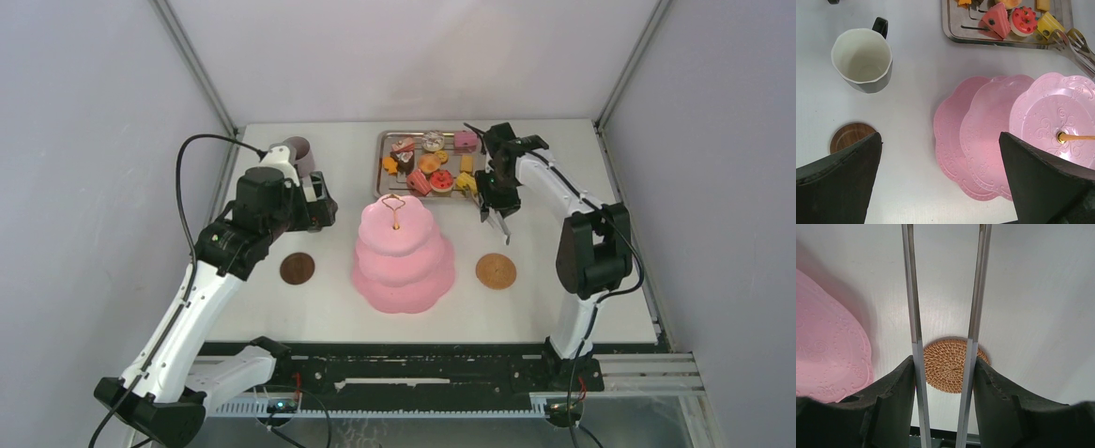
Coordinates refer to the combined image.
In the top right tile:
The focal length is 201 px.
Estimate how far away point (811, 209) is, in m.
0.070
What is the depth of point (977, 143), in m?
0.318
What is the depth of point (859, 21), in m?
0.404
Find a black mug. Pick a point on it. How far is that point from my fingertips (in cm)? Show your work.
Where the fingertips would meet: at (940, 136), depth ≈ 14.9 cm
Black mug: at (863, 60), depth ≈ 36.9 cm
Ahead = object depth - fingertip depth = 36.9 - 14.9 = 22.0 cm
Right of the fingertips ≈ -14.5 cm
Down from the fingertips ≈ -11.4 cm
Straight-line distance = √(ahead² + right² + down²) = √(22.0² + (-14.5)² + (-11.4)²) = 28.7 cm
